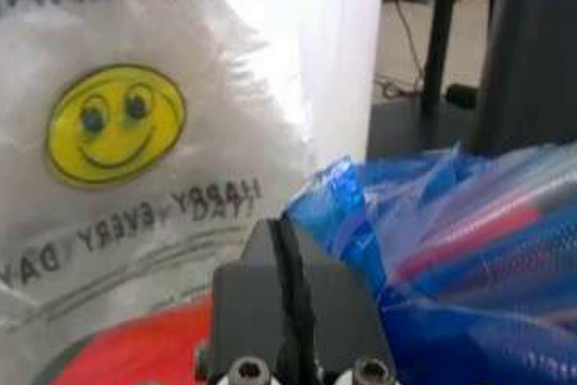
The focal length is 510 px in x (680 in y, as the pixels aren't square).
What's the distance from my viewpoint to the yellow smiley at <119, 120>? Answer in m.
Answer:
0.368 m
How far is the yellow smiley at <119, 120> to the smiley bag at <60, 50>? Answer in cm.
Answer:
5.6 cm
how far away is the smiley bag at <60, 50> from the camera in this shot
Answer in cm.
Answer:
32.9 cm
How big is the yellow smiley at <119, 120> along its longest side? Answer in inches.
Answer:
3.9 in
